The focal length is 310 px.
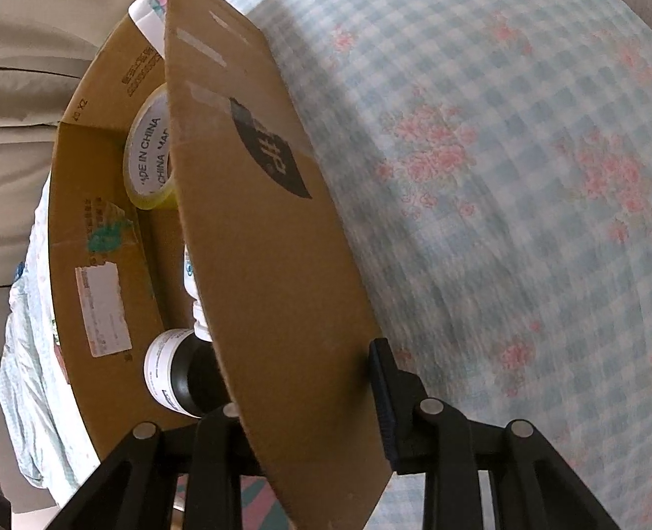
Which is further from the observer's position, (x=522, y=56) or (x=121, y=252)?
(x=121, y=252)

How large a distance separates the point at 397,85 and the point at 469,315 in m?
0.17

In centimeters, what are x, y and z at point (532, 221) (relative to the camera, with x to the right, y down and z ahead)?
(12.6, -2.7, 15.7)

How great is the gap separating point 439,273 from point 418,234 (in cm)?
2.8

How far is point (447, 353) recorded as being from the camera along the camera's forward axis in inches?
7.23

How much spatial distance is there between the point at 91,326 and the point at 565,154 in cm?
34.1

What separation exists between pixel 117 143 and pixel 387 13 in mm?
279

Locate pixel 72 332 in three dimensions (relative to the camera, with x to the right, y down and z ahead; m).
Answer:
(-0.177, 0.047, 0.158)

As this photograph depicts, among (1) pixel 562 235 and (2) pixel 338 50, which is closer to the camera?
(1) pixel 562 235

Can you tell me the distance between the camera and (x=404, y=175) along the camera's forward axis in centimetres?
19.3

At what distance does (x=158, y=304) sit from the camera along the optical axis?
8.93 inches

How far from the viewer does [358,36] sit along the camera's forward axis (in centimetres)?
20.2

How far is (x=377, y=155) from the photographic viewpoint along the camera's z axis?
0.20 metres

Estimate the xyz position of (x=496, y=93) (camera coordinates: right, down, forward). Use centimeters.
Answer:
(11.4, -11.5, 16.1)

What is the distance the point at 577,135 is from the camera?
138 millimetres

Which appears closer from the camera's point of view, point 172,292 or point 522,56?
point 522,56

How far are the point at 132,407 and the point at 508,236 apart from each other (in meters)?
0.28

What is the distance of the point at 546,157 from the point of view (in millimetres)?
150

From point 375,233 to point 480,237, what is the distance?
0.07 metres

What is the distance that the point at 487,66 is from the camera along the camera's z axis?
0.529ft

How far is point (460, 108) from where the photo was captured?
0.568 feet
